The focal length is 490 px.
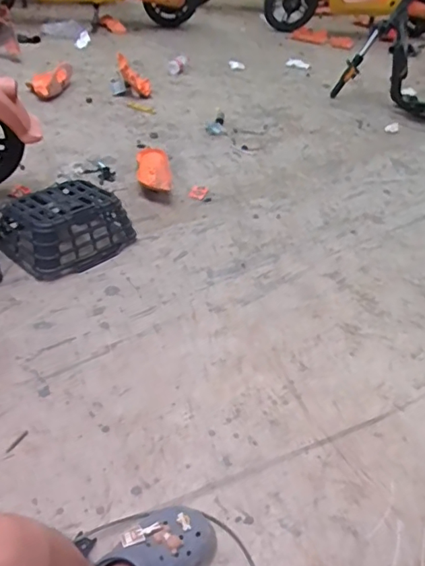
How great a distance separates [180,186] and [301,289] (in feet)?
1.78

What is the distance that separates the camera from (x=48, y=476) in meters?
0.82

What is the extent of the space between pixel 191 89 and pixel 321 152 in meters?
0.64

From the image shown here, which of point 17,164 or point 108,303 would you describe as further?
point 17,164

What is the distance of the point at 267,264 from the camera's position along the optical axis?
1361 millimetres

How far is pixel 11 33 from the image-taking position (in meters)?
2.00

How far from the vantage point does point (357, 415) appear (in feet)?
3.30

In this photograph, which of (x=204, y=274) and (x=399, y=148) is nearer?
(x=204, y=274)

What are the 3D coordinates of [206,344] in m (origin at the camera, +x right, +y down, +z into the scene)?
(-0.014, 0.137, 1.102)

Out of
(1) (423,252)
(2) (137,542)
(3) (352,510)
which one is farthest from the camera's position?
(1) (423,252)

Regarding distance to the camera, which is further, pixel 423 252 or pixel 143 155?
pixel 143 155

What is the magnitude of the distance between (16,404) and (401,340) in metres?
0.87

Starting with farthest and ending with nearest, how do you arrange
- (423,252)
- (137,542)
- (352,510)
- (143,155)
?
(143,155), (423,252), (352,510), (137,542)

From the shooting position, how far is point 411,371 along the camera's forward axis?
1.12 metres

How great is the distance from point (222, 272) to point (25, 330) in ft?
1.69

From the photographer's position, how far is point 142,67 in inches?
89.64

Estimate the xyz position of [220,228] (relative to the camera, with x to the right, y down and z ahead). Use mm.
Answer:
(24, -160, 1467)

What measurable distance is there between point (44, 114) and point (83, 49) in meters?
0.74

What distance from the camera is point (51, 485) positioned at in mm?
812

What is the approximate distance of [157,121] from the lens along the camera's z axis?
1.93 metres

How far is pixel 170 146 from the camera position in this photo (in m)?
1.79

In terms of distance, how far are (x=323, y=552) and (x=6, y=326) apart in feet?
2.50

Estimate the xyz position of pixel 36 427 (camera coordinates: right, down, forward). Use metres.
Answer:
(-0.320, 0.264, 0.887)
